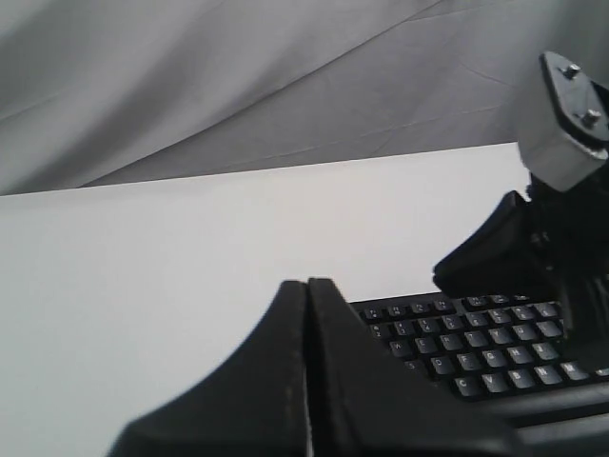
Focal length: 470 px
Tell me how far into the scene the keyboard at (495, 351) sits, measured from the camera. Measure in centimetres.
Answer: 33.9
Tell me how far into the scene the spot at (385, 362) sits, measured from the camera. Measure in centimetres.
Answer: 7.7
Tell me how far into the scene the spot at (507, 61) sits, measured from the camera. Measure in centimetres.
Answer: 101.3
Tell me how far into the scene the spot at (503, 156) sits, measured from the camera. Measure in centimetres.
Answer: 64.6
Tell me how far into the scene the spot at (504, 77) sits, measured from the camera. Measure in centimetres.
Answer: 103.1
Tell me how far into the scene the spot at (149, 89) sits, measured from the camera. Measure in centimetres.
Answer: 88.5
